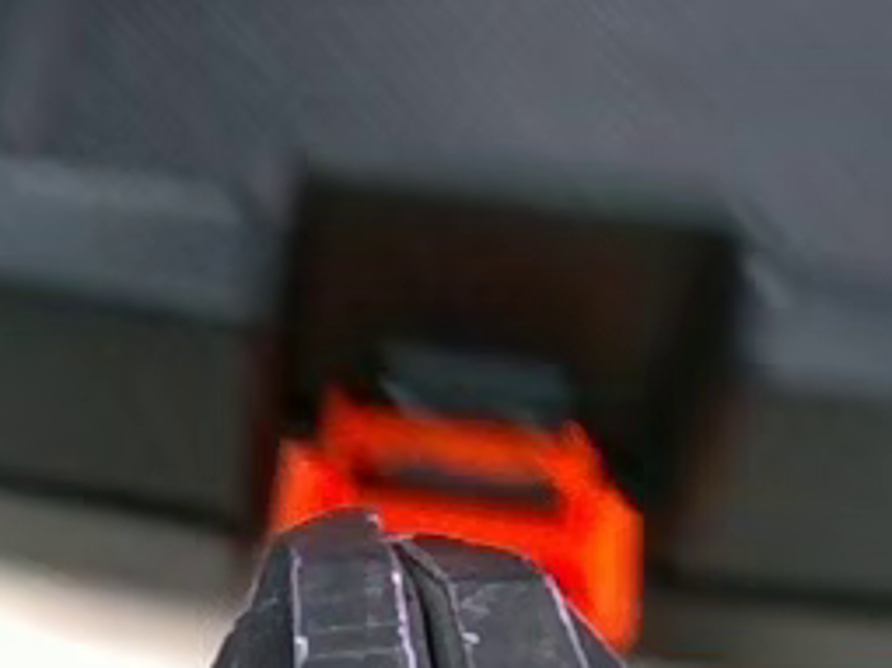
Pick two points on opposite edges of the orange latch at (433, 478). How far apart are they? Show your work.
Actual span: about 3.0 cm
Edge pixels: (314, 437), (641, 551)
Apparent span = sqrt((641 - 314)^2 + (551 - 437)^2) = 346 px
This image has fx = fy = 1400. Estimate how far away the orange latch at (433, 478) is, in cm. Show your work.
Distance = focal length * actual span / apparent span = 1400 * 3.0 / 346 = 12.1 cm
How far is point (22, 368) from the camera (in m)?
0.120
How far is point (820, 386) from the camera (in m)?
0.106
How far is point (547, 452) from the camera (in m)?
0.117
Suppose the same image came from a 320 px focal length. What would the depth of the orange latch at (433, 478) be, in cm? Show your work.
Distance = focal length * actual span / apparent span = 320 * 3.0 / 346 = 2.8 cm
